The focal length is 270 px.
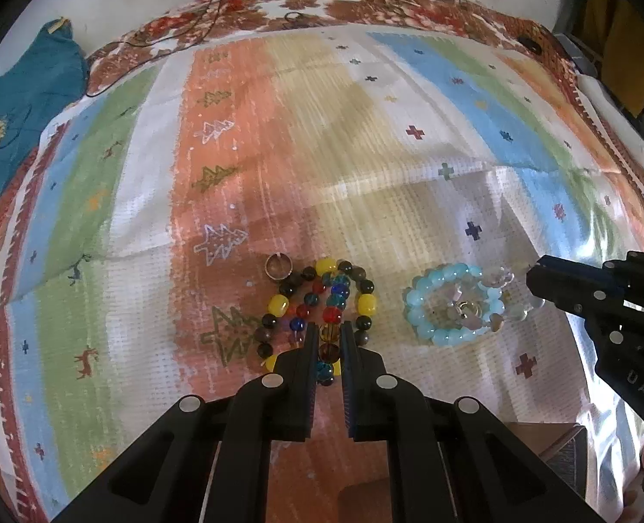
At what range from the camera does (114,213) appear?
18.8 cm

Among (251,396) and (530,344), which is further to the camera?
(530,344)

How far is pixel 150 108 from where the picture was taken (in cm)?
25.1

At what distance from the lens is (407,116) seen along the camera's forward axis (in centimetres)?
23.5

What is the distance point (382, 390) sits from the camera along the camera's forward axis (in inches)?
2.78

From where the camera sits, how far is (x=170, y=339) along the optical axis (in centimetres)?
15.0

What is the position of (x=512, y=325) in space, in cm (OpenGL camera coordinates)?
(14.0, -4.7, -15.6)

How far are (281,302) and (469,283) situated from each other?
0.131 meters

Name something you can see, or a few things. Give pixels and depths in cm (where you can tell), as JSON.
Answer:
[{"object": "gold charm", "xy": [468, 307], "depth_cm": 16.2}, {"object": "multicoloured bead bracelet", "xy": [314, 299]}]

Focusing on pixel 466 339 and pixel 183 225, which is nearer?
pixel 466 339

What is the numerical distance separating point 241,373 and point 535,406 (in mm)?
213

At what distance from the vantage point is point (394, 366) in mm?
151

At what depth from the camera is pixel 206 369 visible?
0.144 m

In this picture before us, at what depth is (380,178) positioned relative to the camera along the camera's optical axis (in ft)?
0.657

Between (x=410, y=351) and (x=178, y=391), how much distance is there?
0.150 metres

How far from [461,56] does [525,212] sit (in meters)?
0.398

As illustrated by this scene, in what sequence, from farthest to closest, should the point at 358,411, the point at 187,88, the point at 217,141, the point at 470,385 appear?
the point at 187,88 > the point at 217,141 > the point at 470,385 > the point at 358,411

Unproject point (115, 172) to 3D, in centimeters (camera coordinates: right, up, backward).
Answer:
(-22.0, 9.5, -20.9)
